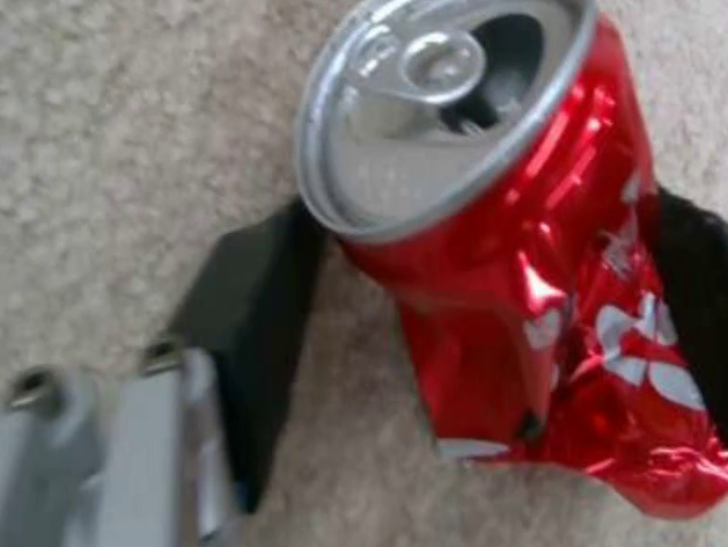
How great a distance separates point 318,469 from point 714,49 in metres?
0.23

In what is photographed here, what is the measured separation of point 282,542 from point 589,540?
90 millimetres

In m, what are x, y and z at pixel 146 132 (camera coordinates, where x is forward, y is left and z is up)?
(0.112, 0.041, 0.020)

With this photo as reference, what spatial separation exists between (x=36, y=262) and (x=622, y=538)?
15.5 cm

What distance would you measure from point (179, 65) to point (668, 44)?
196 millimetres

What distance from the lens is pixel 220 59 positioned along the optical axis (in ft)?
0.40

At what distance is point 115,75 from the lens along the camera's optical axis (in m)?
0.11

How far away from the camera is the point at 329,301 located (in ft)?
0.41

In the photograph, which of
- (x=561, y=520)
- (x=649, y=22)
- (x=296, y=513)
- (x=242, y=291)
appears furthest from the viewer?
(x=649, y=22)

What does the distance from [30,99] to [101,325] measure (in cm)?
3.1

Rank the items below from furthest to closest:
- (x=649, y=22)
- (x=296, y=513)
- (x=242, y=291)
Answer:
(x=649, y=22)
(x=296, y=513)
(x=242, y=291)

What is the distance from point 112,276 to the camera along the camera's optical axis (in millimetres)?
106

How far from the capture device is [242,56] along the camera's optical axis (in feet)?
0.41

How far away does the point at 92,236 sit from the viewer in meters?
0.11

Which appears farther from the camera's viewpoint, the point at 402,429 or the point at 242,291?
the point at 402,429

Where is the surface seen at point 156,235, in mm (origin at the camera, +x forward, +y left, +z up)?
(111, 38, 6)

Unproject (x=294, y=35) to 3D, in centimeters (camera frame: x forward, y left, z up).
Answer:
(13.0, 1.5, 4.1)

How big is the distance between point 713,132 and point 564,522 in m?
0.16

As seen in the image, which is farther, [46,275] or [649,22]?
[649,22]

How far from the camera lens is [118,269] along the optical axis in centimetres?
10.7

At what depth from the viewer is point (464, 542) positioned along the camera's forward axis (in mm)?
135

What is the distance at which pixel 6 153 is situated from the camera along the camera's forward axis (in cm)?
10.1

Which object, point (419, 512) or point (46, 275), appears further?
point (419, 512)
